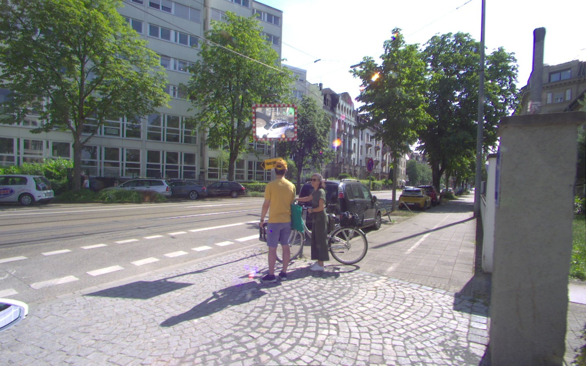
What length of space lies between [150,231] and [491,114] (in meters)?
26.6

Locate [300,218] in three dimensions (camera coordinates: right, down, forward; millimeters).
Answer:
(110, 429, 4505)

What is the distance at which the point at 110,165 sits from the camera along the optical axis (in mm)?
28924

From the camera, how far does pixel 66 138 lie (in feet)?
84.2

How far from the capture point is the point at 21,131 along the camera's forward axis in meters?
24.1

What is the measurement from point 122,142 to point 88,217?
2153 centimetres

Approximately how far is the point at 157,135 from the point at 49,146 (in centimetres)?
1123

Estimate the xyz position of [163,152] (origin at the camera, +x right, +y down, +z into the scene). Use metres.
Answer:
(-13.62, -3.69, 31.44)

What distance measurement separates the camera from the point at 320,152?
41.7m

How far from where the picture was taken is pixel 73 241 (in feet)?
22.9

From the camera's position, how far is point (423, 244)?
756 cm

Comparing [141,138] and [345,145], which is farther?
[345,145]

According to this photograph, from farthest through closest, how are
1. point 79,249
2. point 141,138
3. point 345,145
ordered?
point 345,145
point 141,138
point 79,249

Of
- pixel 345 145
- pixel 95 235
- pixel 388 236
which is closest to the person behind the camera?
pixel 95 235

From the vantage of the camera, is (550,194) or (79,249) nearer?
(550,194)

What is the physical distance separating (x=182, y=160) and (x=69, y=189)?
12.1 meters

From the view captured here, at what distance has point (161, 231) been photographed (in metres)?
8.67

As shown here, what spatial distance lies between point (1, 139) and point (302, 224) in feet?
109

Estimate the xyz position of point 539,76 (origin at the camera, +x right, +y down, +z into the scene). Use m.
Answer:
(1.98, -0.86, 2.41)

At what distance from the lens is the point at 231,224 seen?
10329 mm

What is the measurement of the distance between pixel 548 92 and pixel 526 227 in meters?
1.11

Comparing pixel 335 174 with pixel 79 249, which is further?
pixel 335 174

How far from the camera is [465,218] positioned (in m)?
14.5
